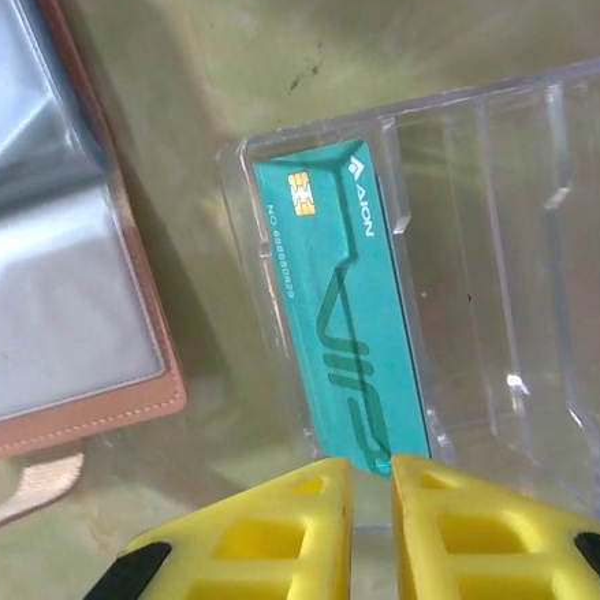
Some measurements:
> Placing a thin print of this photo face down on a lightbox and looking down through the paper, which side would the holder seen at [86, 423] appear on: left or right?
right
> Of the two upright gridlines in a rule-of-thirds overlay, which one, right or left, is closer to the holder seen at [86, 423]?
left
